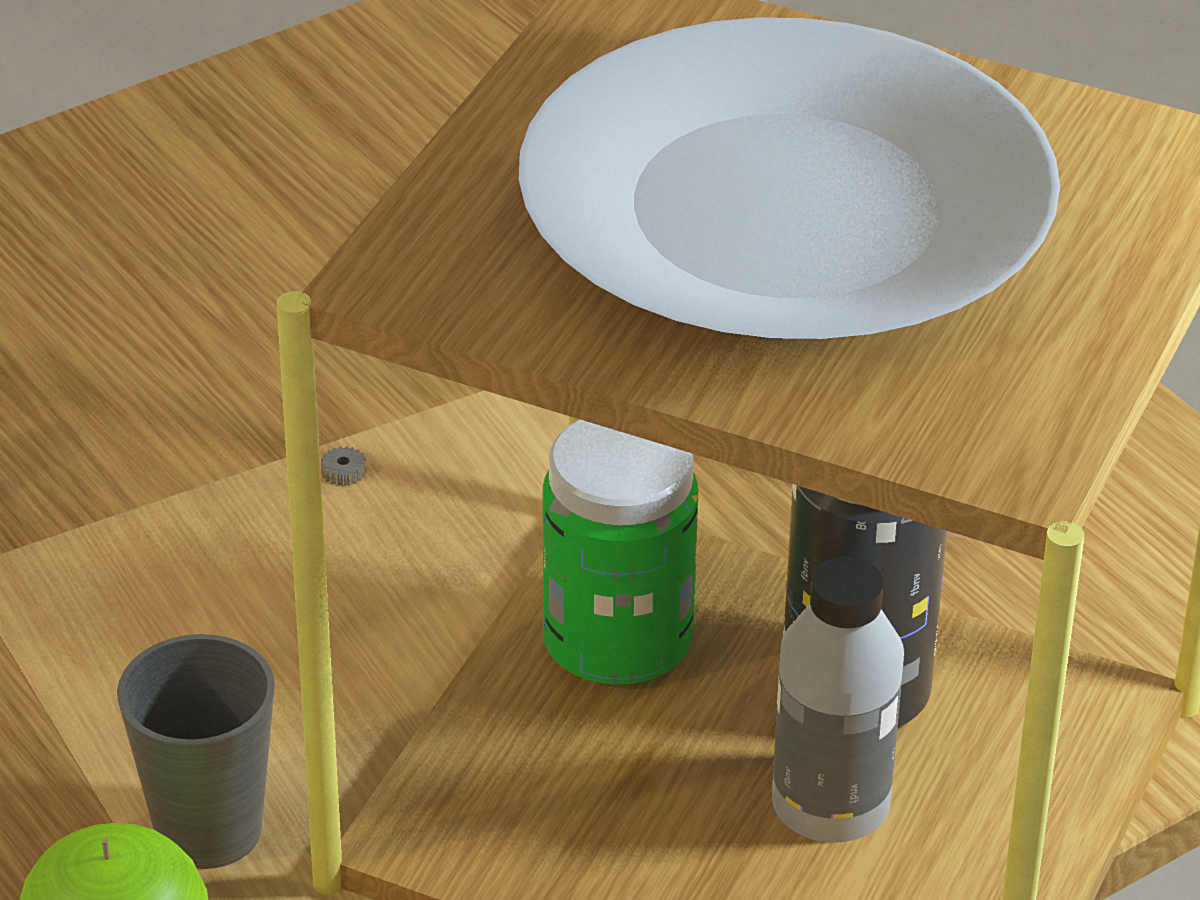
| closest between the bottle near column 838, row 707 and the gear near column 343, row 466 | The bottle. |
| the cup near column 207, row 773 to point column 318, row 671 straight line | 0.08 m. |
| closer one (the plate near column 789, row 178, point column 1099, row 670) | The plate near column 789, row 178. |
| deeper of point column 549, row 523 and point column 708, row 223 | Point column 549, row 523. |
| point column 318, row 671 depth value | 1.46 m. |
